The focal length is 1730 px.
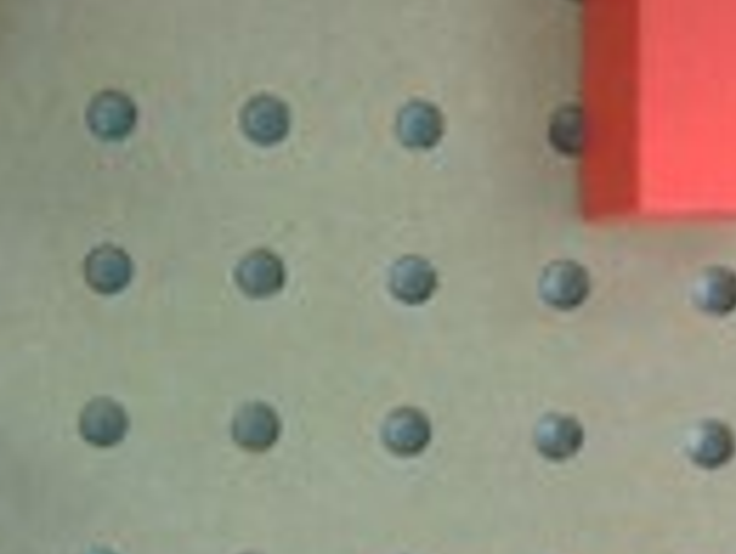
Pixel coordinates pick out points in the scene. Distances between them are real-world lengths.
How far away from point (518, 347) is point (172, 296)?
0.191 feet

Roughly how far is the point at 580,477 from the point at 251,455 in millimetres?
55

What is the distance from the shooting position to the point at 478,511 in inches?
11.50

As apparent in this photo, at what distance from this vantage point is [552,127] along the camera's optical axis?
298 mm

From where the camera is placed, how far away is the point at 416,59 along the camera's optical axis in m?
0.292

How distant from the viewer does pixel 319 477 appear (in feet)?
0.947

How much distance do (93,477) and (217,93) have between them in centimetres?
6.7

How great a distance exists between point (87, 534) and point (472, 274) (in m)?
0.077

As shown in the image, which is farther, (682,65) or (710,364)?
(710,364)

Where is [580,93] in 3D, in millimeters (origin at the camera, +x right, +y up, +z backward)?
(35, 30, -295)

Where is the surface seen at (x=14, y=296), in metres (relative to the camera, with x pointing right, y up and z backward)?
(-0.058, -0.003, -0.283)

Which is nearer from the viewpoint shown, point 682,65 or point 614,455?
point 682,65

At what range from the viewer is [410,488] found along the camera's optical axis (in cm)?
29.1

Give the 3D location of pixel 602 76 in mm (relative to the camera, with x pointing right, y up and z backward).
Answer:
(37, 32, -284)

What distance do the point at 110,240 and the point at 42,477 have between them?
1.62 inches

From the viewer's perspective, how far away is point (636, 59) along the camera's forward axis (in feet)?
0.882

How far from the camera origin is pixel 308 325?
0.289m

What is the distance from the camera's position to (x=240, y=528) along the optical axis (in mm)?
287

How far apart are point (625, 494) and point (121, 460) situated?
0.084 meters

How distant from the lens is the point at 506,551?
29.3cm
